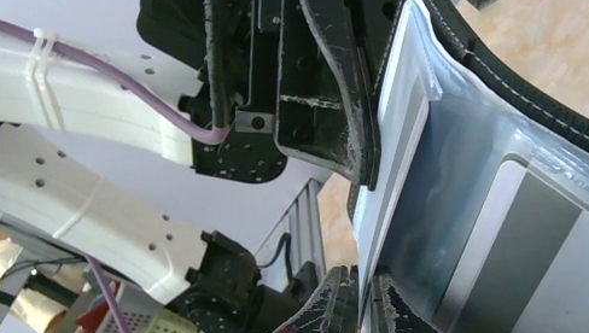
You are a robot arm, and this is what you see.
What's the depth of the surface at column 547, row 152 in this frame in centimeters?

Somewhere near 9.9 cm.

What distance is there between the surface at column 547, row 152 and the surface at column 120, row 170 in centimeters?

Close to 78.9 cm.

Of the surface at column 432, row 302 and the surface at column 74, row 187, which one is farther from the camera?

Looks like the surface at column 74, row 187.

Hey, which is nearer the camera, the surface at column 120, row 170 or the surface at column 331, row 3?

The surface at column 331, row 3, I think.

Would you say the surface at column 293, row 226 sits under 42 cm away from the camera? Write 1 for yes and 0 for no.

0

